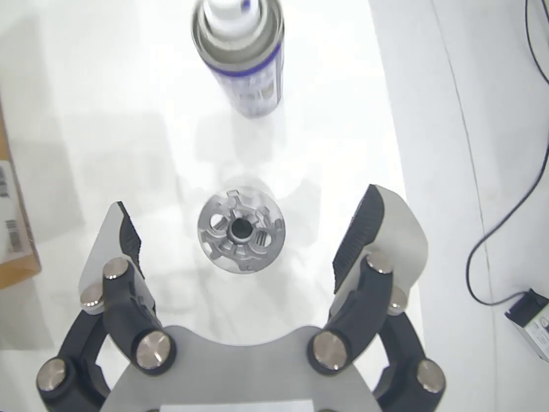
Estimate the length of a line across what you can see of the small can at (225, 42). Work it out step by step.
Actual size ≈ 4.2 cm
Endpoints: (193, 41), (283, 44)
Size in pixels = √((283 − 193)² + (44 − 41)²) = 90 px
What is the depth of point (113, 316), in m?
0.066
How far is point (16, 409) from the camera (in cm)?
25.6
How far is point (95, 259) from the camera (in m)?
0.086
